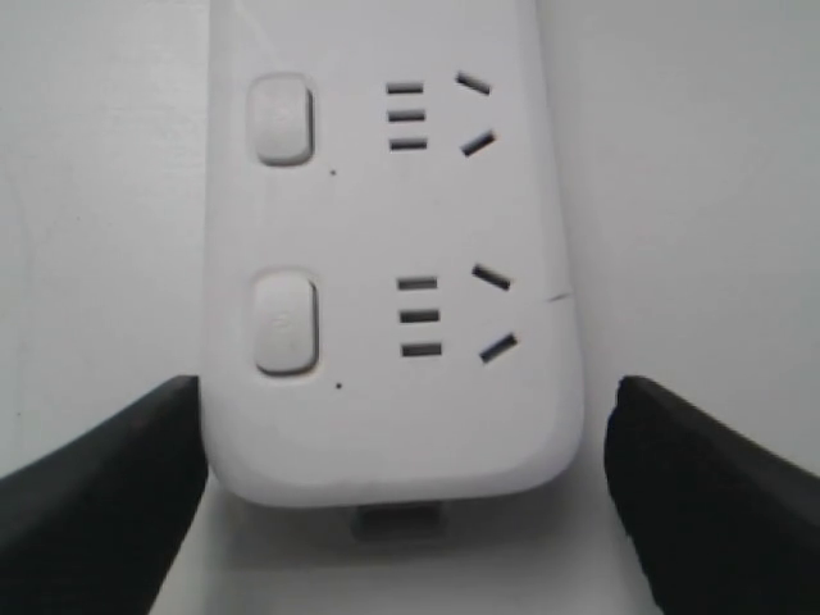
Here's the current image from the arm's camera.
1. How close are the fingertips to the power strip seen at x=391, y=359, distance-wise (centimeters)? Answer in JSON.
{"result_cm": 1.9}
